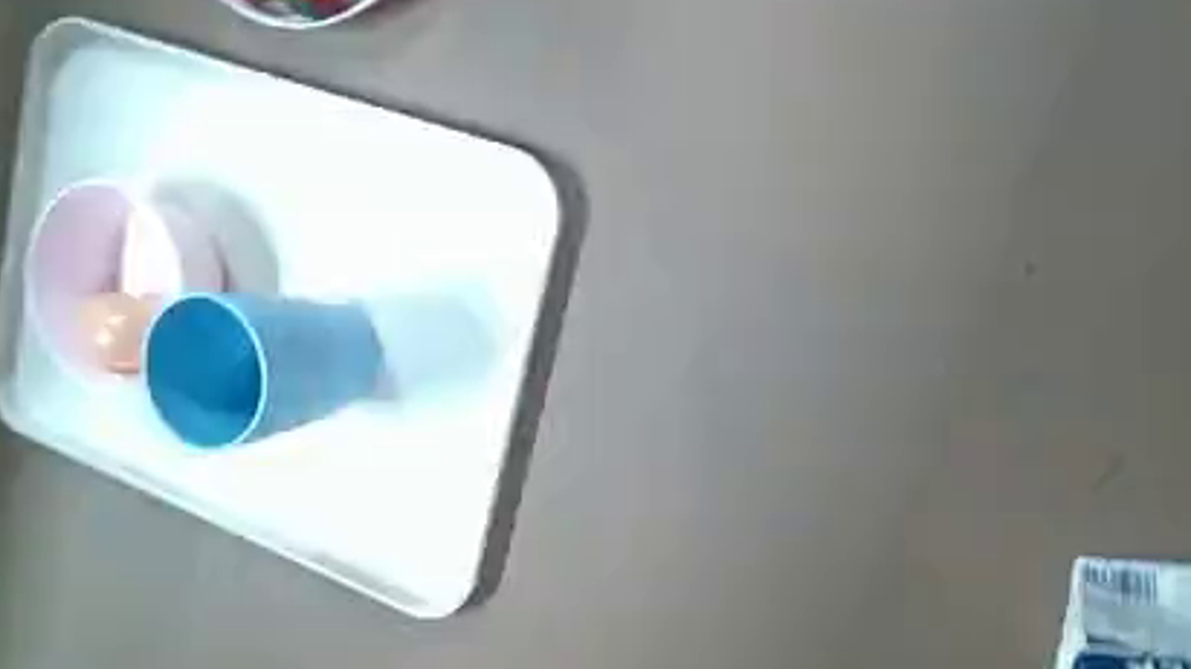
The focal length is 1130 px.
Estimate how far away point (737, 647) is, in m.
0.574
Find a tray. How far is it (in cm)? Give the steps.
Position in the image: (328, 198)
Edge pixels: (197, 515), (322, 93)
Span in the image = sqrt((322 - 197)^2 + (515 - 93)^2) = 440 px
Real span: about 26.7 cm
Depth = focal length * real span / span in the image = 1130 * 26.7 / 440 = 68.6 cm
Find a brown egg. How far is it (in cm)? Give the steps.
Position in the image: (117, 322)
Edge pixels: (102, 366), (123, 297)
Span in the image = sqrt((123 - 102)^2 + (366 - 297)^2) = 72 px
Real span: about 4.3 cm
Depth = focal length * real span / span in the image = 1130 * 4.3 / 72 = 67.5 cm
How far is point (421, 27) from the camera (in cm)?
59.7
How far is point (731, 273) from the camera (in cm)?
55.3
